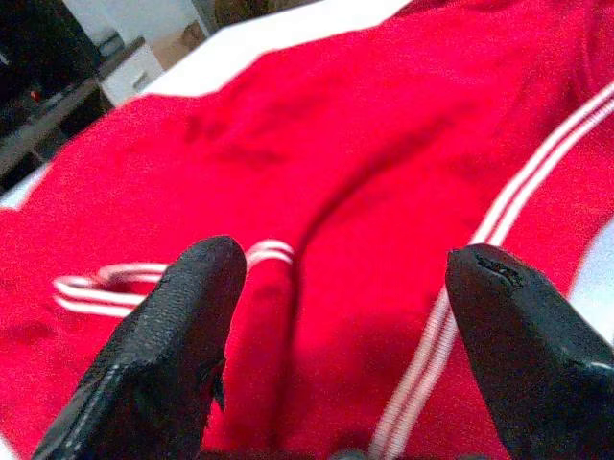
depth at the surface at (281,333)	123 mm
viewer distance to the red cloth at pixel (336,192)	171 mm
the surface at (350,304) depth	127 mm
the surface at (462,16) depth value	221 mm
nearest pick (the surface at (571,180), the surface at (258,119))	the surface at (571,180)
